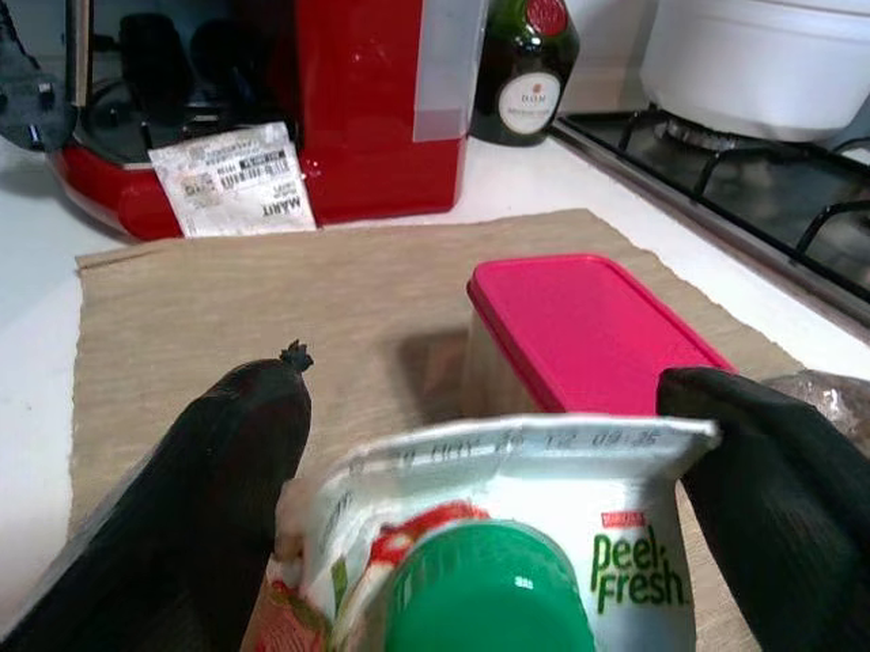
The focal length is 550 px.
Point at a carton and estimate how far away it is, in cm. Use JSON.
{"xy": [505, 544], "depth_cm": 6.8}
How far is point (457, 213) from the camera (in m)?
0.376
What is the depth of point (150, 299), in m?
0.248
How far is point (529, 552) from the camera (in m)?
0.068
